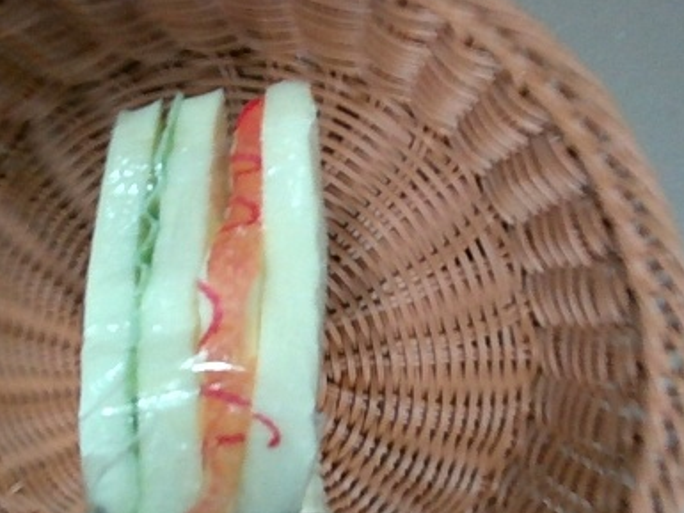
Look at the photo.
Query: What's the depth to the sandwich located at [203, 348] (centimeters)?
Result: 12.8 cm
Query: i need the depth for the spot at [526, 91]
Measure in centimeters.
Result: 18.9 cm
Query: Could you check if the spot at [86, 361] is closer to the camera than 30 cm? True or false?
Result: True
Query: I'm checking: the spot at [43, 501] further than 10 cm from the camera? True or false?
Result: True
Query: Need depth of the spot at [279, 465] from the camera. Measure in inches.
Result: 4.7 in
